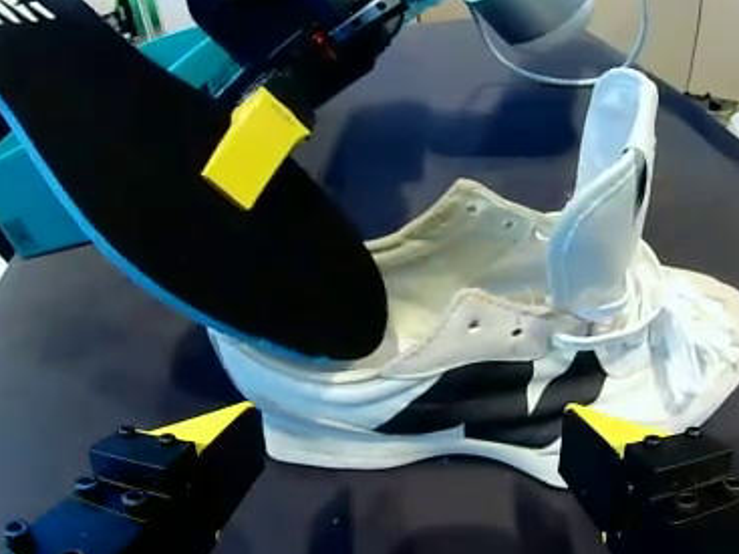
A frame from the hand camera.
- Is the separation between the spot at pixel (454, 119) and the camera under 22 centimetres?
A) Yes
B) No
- B)
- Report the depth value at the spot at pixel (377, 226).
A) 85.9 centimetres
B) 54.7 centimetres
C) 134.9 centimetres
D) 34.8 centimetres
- D)
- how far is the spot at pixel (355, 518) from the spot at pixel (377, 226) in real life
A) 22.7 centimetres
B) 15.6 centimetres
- A)
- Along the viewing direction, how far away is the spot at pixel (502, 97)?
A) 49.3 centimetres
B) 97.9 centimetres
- A)
